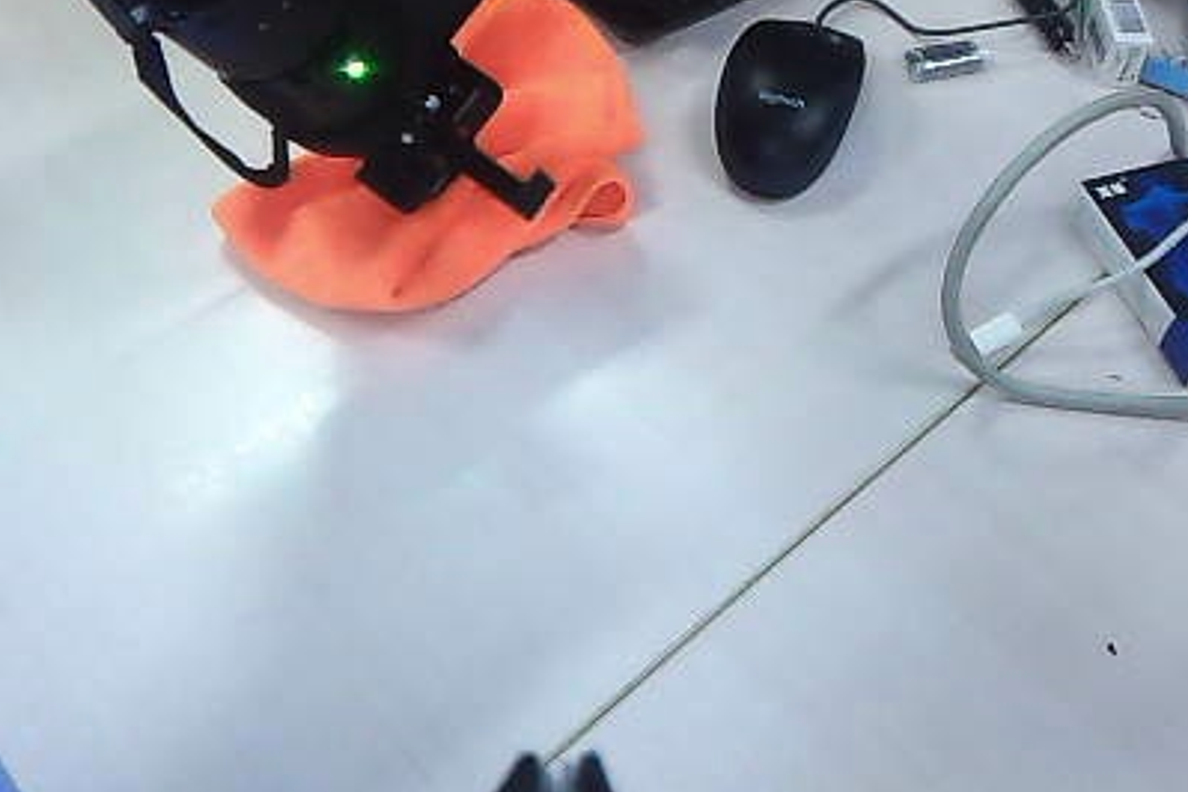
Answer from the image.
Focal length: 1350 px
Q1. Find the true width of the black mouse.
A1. I'd put it at 59 millimetres.

